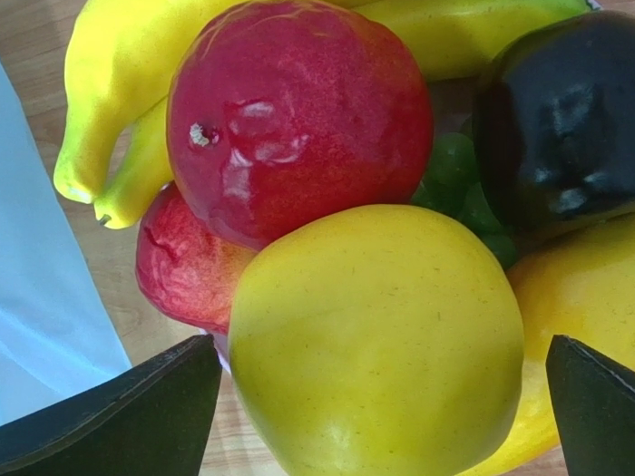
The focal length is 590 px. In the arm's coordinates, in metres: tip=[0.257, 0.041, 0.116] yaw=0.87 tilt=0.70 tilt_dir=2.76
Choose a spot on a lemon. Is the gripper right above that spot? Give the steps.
Lemon: pixel (377, 366)
Spot straight below the gripper: (381, 349)
Error right in the image ≈ 0.006 m
Error up in the image ≈ 0.004 m
Image right, in the arm's axes = (cos(yaw), sin(yaw)) = (cos(0.87), sin(0.87)) = (0.645, 0.764)
Image up, in the arm's axes = (-sin(yaw), cos(yaw)) = (-0.764, 0.645)
Move = error right × image right + error up × image up = 0.006 × (0.645, 0.764) + 0.004 × (-0.764, 0.645) = (0.001, 0.007) m
Goal = tip + move = (0.257, 0.041) + (0.001, 0.007) = (0.258, 0.048) m
Length of the move = √(0.001² + 0.007²) = 0.007 m
Lined up (within 0.02 m)? 0.007 < 0.02, so yes
